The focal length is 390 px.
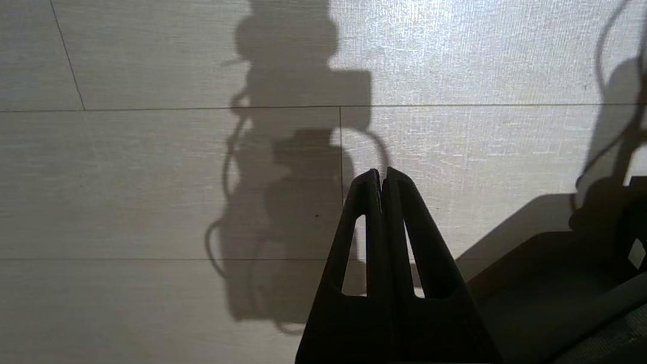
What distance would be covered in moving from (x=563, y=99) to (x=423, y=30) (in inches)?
6.49

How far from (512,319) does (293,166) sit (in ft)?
0.959

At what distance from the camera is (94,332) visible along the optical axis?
0.576 meters

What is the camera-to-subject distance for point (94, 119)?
1.463 feet

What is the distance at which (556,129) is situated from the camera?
15.91 inches

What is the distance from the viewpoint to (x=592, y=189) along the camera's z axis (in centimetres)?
42.6

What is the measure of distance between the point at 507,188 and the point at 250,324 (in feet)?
1.247

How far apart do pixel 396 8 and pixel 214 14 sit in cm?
17.5

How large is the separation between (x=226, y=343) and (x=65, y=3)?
17.69 inches

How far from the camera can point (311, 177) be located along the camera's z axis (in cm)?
44.9

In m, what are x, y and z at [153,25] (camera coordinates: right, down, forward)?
(-0.166, -0.155, 0.401)

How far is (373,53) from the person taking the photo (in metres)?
0.392

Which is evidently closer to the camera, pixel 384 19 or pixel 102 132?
pixel 384 19

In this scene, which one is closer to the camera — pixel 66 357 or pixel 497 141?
pixel 497 141

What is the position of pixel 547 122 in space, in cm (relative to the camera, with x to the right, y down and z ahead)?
(23.9, -6.4, 40.2)

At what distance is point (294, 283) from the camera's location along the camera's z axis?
509mm

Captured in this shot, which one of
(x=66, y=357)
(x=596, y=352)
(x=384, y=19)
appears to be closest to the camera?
(x=596, y=352)

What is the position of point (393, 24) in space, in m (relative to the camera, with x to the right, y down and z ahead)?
(0.069, -0.153, 0.380)

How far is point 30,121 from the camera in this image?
1.492 ft

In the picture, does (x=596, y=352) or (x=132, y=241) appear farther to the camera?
(x=132, y=241)

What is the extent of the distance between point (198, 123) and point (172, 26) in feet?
0.323

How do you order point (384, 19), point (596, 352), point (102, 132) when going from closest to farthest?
point (596, 352), point (384, 19), point (102, 132)

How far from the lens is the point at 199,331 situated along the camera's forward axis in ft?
1.825
